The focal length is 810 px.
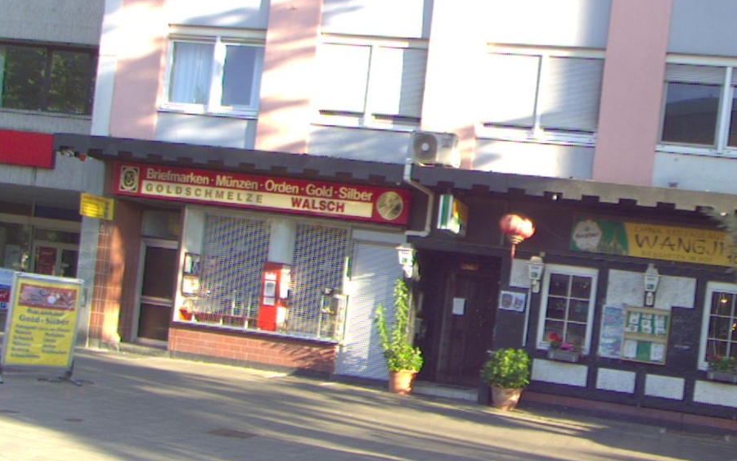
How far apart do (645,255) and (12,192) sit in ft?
69.1

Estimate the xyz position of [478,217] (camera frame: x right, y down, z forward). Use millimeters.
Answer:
(1995, -236, 14653)

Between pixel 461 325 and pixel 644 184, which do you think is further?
pixel 461 325

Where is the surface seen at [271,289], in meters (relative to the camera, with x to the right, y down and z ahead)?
(-1.78, 1.11, 16.12)

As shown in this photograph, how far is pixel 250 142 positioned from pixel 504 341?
6.20m

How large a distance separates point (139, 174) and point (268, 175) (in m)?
2.78

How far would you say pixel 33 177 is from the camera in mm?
25414

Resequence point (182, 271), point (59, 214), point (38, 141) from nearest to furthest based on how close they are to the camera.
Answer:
point (182, 271), point (38, 141), point (59, 214)

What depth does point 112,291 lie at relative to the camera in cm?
1743

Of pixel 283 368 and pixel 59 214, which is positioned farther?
pixel 59 214

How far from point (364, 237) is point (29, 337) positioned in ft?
18.9

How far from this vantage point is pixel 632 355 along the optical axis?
523 inches

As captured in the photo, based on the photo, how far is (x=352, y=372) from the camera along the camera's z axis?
15.3m

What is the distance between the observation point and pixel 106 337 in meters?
17.4

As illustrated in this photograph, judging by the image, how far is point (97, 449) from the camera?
25.5 feet

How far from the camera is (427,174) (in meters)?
13.7

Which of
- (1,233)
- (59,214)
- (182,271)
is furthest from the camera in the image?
(1,233)

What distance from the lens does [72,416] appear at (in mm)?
9766

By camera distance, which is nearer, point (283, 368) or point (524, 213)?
point (524, 213)

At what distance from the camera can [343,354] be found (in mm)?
15450

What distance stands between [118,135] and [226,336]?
4.46 metres

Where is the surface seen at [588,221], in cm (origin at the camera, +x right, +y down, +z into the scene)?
(384, -19, 1388)

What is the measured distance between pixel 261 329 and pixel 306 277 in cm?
127
